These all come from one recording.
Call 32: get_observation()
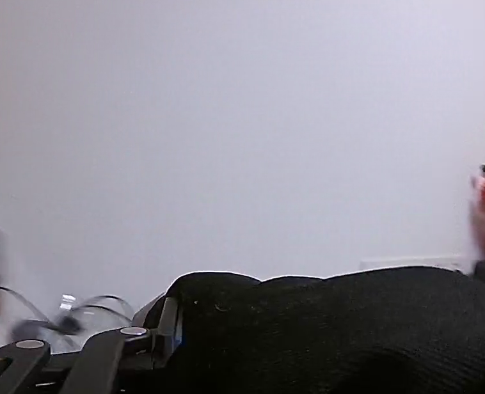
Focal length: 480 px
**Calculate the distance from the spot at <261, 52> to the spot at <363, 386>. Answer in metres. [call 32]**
Measured in 3D, the distance from the spot at <261, 52> to the spot at <363, 386> is 1.099 m.

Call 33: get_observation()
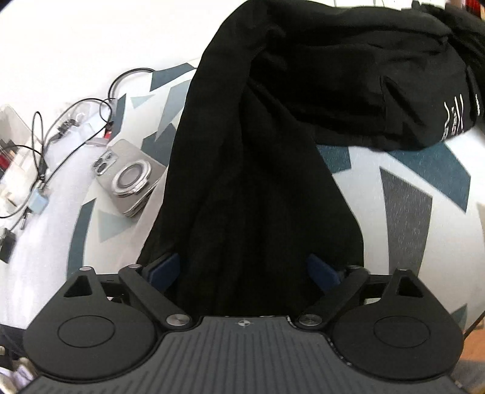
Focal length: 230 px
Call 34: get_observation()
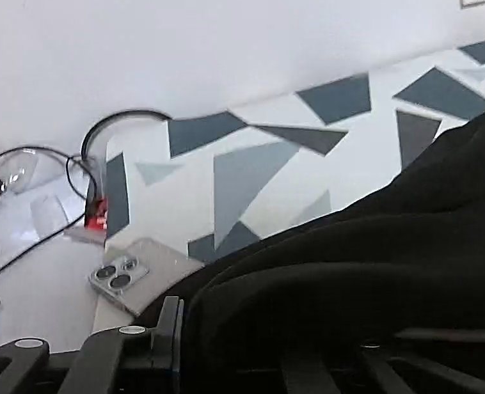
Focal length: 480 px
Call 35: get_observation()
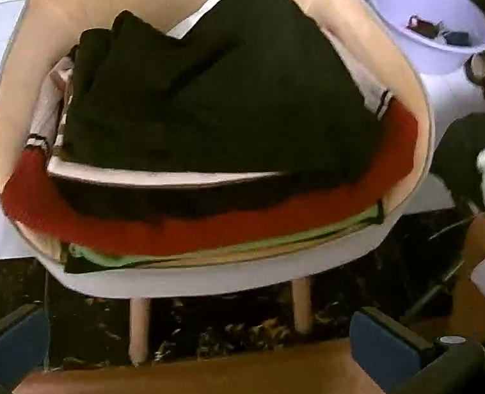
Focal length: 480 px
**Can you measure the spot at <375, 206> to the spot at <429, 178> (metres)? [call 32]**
The distance from the spot at <375, 206> to the spot at <429, 178> is 0.220 m.

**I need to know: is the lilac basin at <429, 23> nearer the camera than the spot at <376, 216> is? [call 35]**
No

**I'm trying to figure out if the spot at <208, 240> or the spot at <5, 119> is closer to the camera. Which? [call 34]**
Of the spot at <208, 240> and the spot at <5, 119>, the one in front from the camera's view is the spot at <208, 240>.

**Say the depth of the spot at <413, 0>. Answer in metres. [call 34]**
The distance between the lens and the spot at <413, 0> is 0.628 m.

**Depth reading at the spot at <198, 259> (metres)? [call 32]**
Relative to the camera, the spot at <198, 259> sits at a depth of 1.074 m.

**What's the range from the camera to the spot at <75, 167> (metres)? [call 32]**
The scene depth at the spot at <75, 167> is 0.964 m.

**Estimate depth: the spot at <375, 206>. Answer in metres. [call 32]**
The spot at <375, 206> is at a depth of 1.245 m.

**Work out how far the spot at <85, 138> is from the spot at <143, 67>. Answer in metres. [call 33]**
A straight line from the spot at <85, 138> to the spot at <143, 67> would be 0.214 m long.

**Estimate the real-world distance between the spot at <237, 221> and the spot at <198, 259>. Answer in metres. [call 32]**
The 3D distance between the spot at <237, 221> and the spot at <198, 259> comes to 0.126 m.

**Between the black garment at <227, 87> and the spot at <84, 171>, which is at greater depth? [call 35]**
Of the pair the black garment at <227, 87> and the spot at <84, 171>, the one farther out is the black garment at <227, 87>.

